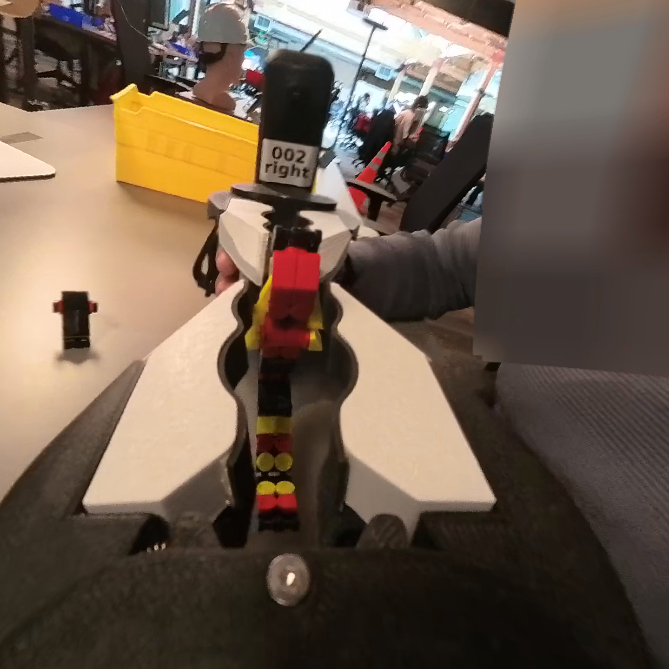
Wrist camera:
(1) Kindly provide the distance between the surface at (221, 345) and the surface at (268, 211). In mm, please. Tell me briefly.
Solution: Roughly 128 millimetres.
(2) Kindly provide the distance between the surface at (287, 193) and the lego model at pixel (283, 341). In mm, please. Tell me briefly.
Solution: Roughly 148 millimetres.
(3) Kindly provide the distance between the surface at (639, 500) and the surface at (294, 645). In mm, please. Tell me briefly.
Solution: Roughly 253 millimetres.
